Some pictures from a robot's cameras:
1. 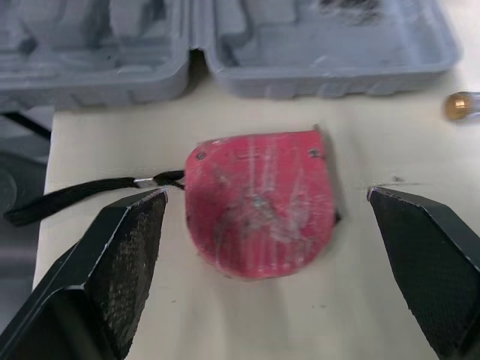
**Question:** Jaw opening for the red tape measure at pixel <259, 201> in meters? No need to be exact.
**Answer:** 0.06 meters

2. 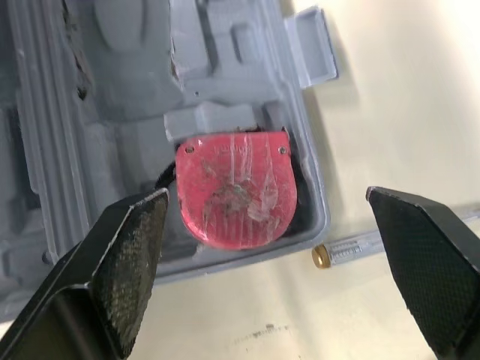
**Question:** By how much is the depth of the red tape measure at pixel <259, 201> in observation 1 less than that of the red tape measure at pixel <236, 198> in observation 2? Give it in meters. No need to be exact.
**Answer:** 0.03 meters

